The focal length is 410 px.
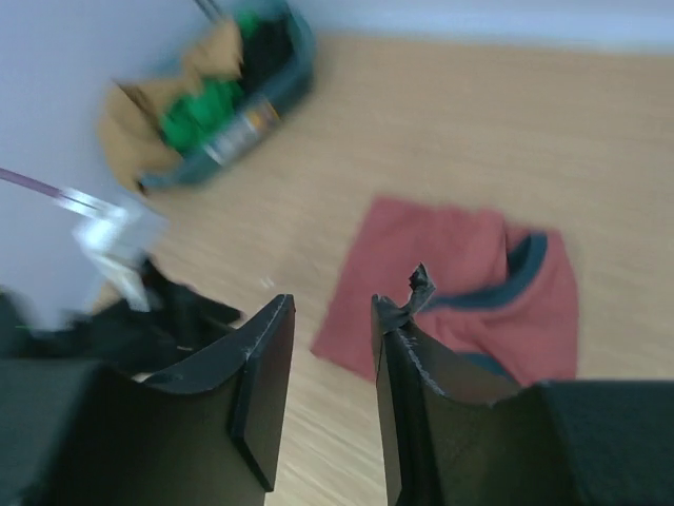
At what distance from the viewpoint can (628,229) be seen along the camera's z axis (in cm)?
44.3

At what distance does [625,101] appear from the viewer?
0.48 metres

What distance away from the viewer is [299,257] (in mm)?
593

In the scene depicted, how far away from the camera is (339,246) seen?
57.4 centimetres

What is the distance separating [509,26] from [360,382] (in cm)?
52.2

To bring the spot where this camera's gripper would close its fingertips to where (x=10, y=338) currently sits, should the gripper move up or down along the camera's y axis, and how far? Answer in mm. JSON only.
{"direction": "down", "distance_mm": 26}

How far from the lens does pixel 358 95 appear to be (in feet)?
2.10

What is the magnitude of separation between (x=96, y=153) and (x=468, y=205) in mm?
635

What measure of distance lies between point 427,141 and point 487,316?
268 mm

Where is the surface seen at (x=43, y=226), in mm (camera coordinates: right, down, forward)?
(-495, -44, 684)

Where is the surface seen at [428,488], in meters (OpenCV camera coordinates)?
(0.015, 0.039, 0.067)

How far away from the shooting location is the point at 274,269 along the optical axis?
60.4cm

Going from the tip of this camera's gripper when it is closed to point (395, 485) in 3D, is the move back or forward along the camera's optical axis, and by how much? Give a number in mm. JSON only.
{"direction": "back", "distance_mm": 60}

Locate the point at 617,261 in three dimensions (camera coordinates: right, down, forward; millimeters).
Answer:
(300, 10, 438)

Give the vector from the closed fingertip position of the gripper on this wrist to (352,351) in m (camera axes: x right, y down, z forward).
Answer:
(0.020, 0.107, 0.371)

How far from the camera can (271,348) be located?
94 millimetres

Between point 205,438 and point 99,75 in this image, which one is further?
point 99,75

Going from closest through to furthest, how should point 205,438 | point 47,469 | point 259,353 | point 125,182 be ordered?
point 47,469 < point 205,438 < point 259,353 < point 125,182

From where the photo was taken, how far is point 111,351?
28.2 cm

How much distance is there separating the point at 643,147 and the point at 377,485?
1.599ft

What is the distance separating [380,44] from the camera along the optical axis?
65.8 centimetres

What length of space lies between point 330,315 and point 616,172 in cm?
38.1

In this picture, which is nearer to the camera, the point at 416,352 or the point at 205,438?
the point at 205,438

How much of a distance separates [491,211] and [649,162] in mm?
179

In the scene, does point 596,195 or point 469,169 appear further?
point 469,169

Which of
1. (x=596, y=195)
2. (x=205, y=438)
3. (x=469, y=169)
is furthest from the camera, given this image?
(x=469, y=169)

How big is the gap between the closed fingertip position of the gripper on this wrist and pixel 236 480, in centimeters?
8.1
